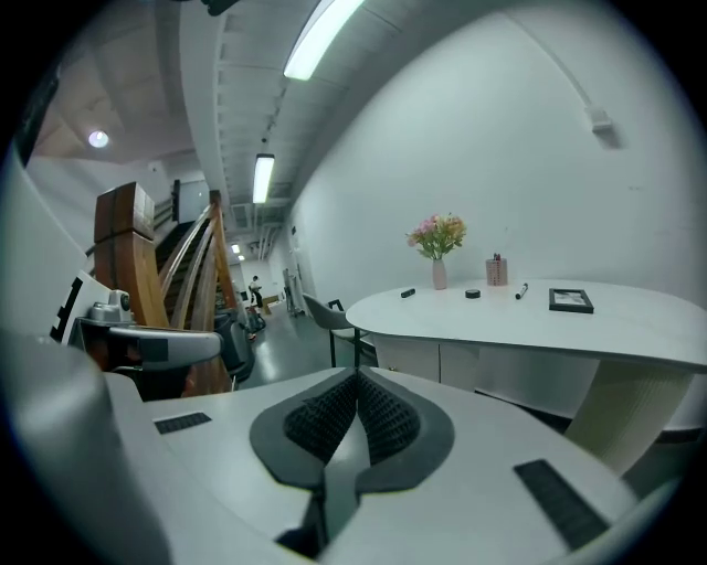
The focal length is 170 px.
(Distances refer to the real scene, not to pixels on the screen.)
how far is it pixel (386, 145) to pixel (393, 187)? It's about 33.2 cm.
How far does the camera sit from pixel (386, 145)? That's 98.7 cm.
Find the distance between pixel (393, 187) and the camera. Roughly 103.7 cm from the viewpoint.
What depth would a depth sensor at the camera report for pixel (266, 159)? Somewhere near 159.2 cm.
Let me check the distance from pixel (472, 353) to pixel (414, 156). Somewhere around 106.3 cm.
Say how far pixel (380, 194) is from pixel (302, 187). They're about 194.6 cm apart.
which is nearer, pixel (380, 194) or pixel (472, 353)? I'd say pixel (472, 353).
